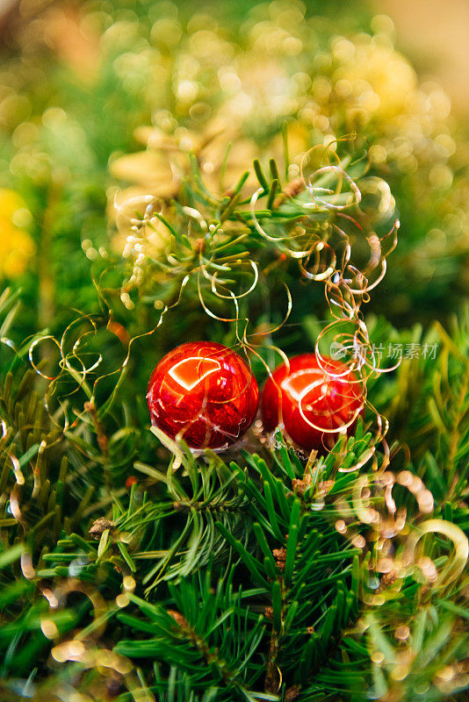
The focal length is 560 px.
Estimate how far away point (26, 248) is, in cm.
17.4
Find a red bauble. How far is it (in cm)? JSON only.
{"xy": [203, 395], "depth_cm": 12.3}
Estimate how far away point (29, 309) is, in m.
0.166
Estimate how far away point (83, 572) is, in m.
0.112
